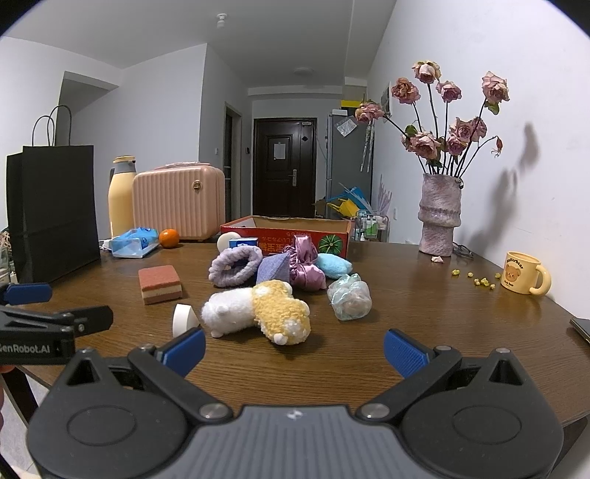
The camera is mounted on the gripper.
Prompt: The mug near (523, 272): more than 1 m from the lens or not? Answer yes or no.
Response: No.

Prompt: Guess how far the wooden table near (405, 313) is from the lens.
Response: 0.405 m.

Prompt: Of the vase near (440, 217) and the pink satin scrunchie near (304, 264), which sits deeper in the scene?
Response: The vase.

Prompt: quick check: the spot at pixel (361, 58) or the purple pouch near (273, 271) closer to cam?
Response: The purple pouch near (273, 271).

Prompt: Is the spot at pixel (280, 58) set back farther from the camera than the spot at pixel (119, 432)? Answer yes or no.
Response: Yes.

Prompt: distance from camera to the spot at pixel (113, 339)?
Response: 0.299 m.

